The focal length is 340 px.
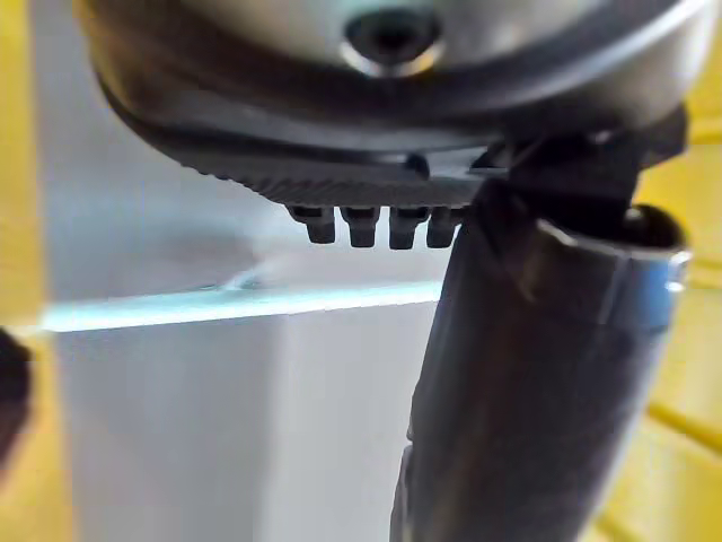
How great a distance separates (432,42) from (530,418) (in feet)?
0.177

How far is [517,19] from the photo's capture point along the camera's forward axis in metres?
0.038

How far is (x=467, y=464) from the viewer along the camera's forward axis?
6.0cm

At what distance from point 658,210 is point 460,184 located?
0.103 feet

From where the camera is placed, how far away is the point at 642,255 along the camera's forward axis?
0.143 feet

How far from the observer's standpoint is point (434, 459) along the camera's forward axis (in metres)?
0.066

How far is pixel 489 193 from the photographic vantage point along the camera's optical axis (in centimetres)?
5.8

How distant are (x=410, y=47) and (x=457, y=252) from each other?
0.109 feet

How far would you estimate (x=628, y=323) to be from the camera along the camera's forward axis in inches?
1.81

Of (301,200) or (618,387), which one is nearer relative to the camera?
(618,387)

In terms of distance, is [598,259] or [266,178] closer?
[598,259]

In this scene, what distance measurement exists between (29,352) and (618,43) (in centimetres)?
35.4

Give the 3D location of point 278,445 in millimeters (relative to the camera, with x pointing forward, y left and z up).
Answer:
(463, 136, -214)

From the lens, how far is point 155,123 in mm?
50

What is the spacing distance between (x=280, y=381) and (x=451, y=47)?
1.478 feet

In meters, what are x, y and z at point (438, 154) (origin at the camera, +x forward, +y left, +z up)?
(0.054, -0.010, 0.022)

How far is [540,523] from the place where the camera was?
0.058 m

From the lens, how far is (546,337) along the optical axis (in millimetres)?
49

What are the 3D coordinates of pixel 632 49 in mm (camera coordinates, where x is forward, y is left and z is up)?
(39, -30, 29)

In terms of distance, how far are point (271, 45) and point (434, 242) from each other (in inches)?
3.70

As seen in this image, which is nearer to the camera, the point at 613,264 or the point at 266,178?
the point at 613,264
